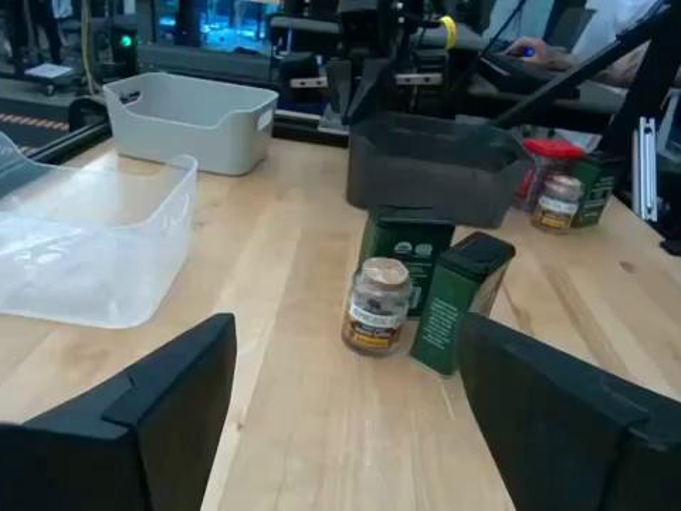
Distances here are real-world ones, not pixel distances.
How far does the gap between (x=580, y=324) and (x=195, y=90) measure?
0.545 metres

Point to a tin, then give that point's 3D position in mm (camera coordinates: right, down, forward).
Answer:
[443, 318], at (63, 39, 293)

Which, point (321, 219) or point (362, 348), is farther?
point (321, 219)

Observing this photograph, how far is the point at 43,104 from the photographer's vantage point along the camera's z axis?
3.286 meters

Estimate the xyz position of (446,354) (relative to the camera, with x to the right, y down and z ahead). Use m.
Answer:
(0.067, 0.063, 0.301)

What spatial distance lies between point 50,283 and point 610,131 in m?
0.746

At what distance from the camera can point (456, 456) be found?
25.7cm

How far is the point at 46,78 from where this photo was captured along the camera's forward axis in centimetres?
345.5

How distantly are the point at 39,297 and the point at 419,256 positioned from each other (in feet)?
0.838

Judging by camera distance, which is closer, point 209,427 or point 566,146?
point 209,427

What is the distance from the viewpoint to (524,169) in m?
0.493

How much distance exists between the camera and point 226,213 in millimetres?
469

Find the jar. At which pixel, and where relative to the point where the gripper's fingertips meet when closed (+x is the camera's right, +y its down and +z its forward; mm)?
(379, 307), offset (24, 13, 190)

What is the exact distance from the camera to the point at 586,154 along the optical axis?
546 millimetres

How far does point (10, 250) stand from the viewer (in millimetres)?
255

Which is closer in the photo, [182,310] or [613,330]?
[182,310]

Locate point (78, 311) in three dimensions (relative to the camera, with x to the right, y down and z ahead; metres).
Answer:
(-0.175, 0.037, 0.291)

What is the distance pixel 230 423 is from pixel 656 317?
14.79 inches

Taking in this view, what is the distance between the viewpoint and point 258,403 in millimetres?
264
